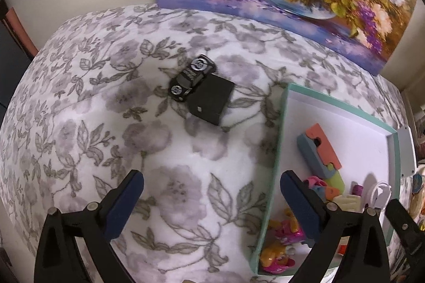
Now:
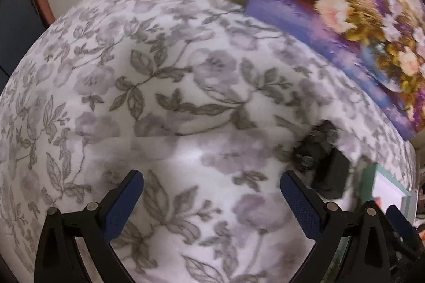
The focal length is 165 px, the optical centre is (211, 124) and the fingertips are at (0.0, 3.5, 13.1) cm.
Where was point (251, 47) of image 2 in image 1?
[153, 30]
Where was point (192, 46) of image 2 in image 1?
[113, 44]
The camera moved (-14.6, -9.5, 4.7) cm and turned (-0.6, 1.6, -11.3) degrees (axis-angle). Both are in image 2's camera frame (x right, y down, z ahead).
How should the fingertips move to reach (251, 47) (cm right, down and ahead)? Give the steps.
In image 1: (153, 30)
Lens distortion: too large to triangulate
Estimated depth: about 22.8 cm
Right of the camera: about 6.3 cm
Down from the camera: about -11.8 cm
From the fingertips = (right, down, depth) - fingertips = (6.3, -11.8, 22.8) - (0.0, 3.5, 13.1) = (6.3, -15.3, 9.7) cm
If I closed now, would that point be between the fingertips? no
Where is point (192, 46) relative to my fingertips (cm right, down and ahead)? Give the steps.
In image 1: (113, 44)
Lens distortion: too large to triangulate
Estimated depth: about 21.5 cm
Right of the camera: about -2.7 cm
Down from the camera: about -11.1 cm
From the fingertips = (right, down, depth) - fingertips = (-2.7, -11.1, 21.5) - (0.0, 3.5, 13.1) = (-2.7, -14.6, 8.4) cm
If I closed now, would that point be between the fingertips? no
